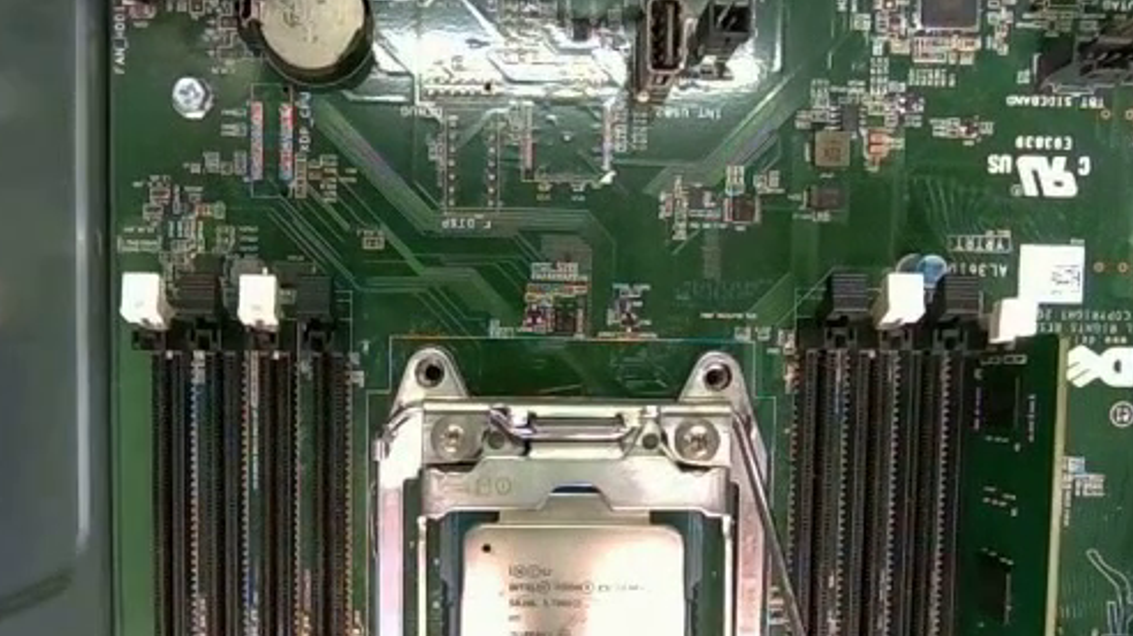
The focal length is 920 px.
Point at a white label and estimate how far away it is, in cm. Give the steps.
Pixel: (1053, 268)
Edge pixels: (1019, 274), (1083, 274)
Span in pixels = 1083 − 1019 = 64 px
Real span ≈ 1.3 cm
Depth = focal length × real span ÷ span in pixels = 920 × 1.3 ÷ 64 = 18.7 cm
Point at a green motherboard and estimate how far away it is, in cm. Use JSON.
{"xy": [542, 206], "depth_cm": 17.7}
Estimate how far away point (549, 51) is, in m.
0.175
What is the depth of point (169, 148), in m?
0.175
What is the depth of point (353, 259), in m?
0.177
